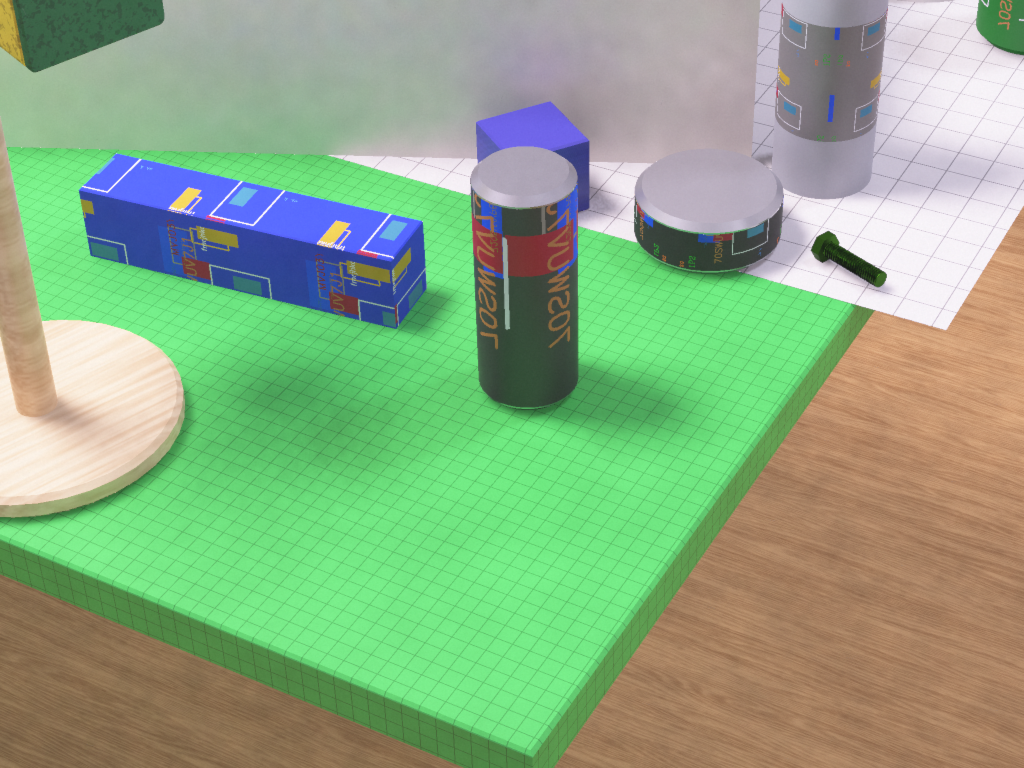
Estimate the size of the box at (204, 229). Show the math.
Real span ≈ 20.2 cm
Edges: (81, 202), (425, 278)
Apparent span = √((425 - 81)² + (278 - 202)²) = 352 px
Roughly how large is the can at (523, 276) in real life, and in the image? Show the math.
Real span ≈ 13.9 cm
Edges: (523, 146), (525, 409)
Apparent span = √((525 - 523)² + (409 - 146)²) = 263 px
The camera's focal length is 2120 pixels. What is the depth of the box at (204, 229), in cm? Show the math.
Distance from the camera = focal length · real span / apparent span = 2120 · 20.2 / 352 = 121.7 cm
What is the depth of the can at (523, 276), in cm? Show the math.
Distance from the camera = focal length · real span / apparent span = 2120 · 13.9 / 263 = 112.0 cm
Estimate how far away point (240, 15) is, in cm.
125.0
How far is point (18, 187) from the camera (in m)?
1.286
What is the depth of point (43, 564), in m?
1.034
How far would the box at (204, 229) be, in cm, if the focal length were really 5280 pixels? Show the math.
Distance from the camera = focal length · real span / apparent span = 5280 · 20.2 / 352 = 303.0 cm
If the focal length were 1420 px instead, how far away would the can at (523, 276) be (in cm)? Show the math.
Distance from the camera = focal length · real span / apparent span = 1420 · 13.9 / 263 = 75.0 cm
